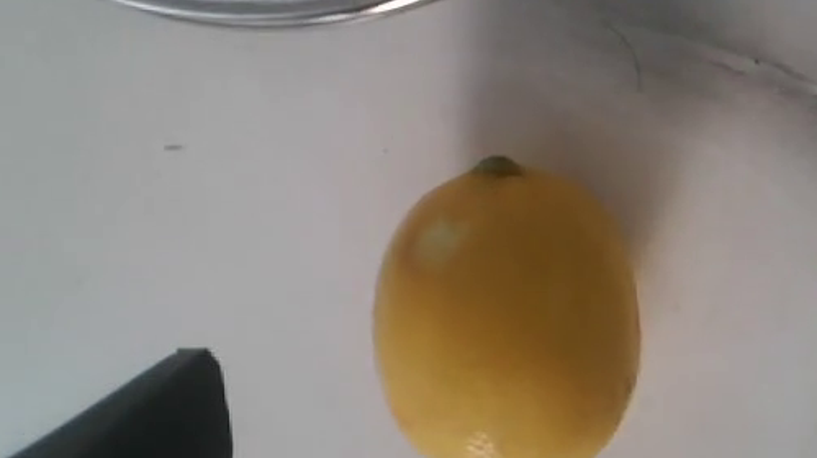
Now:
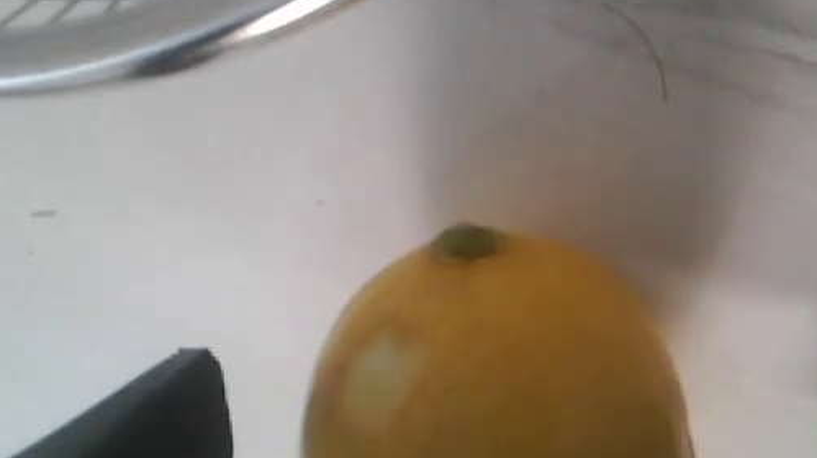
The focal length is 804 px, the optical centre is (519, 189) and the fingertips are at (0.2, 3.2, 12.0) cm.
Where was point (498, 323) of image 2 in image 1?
[517, 214]
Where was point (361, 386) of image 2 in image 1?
[426, 244]
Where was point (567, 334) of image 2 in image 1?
[561, 225]
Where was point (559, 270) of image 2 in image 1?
[558, 189]
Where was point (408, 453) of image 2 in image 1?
[455, 287]
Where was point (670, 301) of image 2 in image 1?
[633, 233]
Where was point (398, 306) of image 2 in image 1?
[451, 202]
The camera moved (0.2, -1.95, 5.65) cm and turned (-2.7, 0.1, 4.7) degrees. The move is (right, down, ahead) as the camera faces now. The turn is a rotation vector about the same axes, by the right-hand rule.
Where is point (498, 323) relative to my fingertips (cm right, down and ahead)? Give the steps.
Match in image 1: (517, 214)
Lens distortion: small
With the camera's turn undone = (517, 214) rotated by (2.7, -0.1, -4.7) degrees = (516, 176)
Disparity in y = 176 - 323 = -147 px
Pixels from centre = 176 - 189 = -13 px
Depth = (focal length * move down - pixels from centre * move ahead) / disparity = (804 * (-1.95) - (-13) * 5.65) / (-147) = (-1567.8 - (-73.45)) / (-147) = -1494.35 / (-147) = 10.2 cm
Right of the camera = (x - centre x) * depth / focal length = (498 - 519) * 10.2 / 804 = -0.3 cm
Down from the camera = (y - centre y) * depth / focal length = (323 - 189) * 10.2 / 804 = 1.7 cm
Offset = (right, down, depth) - fingertips = (-0.3, 1.7, 10.2) - (0.2, 3.2, 12.0) = (-0.5, -1.5, -1.8) cm
Is that point where the fingertips would close? no
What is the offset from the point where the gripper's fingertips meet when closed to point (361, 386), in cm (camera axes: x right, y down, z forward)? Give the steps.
Match in image 1: (426, 244)
Lens distortion: small
With the camera's turn undone = (426, 244) rotated by (2.7, -0.1, -4.7) degrees = (428, 214)
Disparity in y = 214 - 386 = -172 px
Pixels from centre = 214 - 189 = 25 px
Depth = (focal length * move down - pixels from centre * move ahead) / disparity = (804 * (-1.95) - 25 * 5.65) / (-172) = (-1567.8 - 141.25) / (-172) = -1709.05 / (-172) = 9.9 cm
Right of the camera = (x - centre x) * depth / focal length = (361 - 519) * 9.9 / 804 = -1.9 cm
Down from the camera = (y - centre y) * depth / focal length = (386 - 189) * 9.9 / 804 = 2.4 cm
Offset = (right, down, depth) - fingertips = (-1.9, 2.4, 9.9) - (0.2, 3.2, 12.0) = (-2.1, -0.8, -2.1) cm
Is that point where the fingertips would close? maybe
